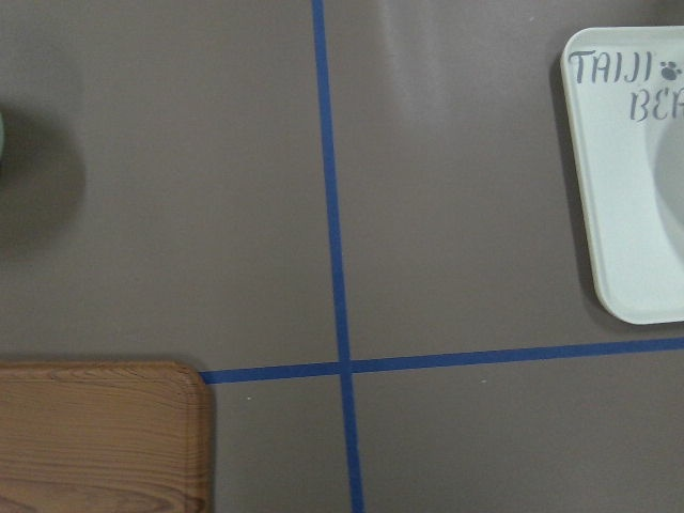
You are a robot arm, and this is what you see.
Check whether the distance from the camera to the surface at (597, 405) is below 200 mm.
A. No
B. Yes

A

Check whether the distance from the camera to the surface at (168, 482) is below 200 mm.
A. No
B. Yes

A

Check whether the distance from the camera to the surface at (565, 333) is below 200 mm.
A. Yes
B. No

B

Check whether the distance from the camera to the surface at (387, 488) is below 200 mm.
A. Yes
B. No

B

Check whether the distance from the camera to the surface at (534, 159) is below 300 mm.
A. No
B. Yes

A

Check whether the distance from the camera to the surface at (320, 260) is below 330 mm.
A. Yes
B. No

B

